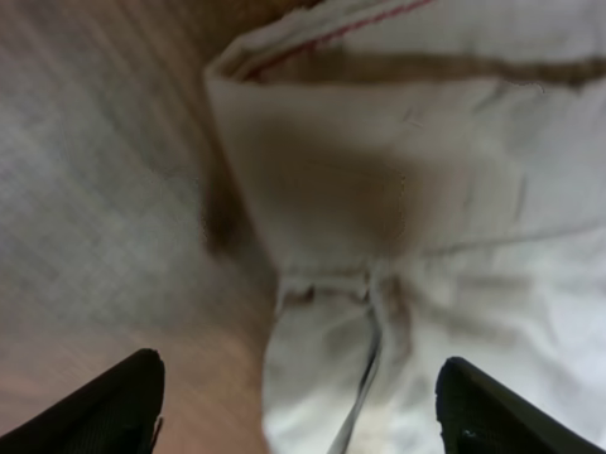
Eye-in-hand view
what sideways move puts the gripper in line with the beige cloth at pixel (471, 206)?
A) 5.2 cm right
B) 5.2 cm left
A) 5.2 cm right
Homework: given the wrist camera view, must the robot's hand move up or down to point directly at the beige cloth at pixel (471, 206)?
A) down
B) up
B) up
How far forward must the end effector still travel before its fingertips draw level with the beige cloth at pixel (471, 206)?
A) 4.5 cm
B) 9.0 cm
A) 4.5 cm
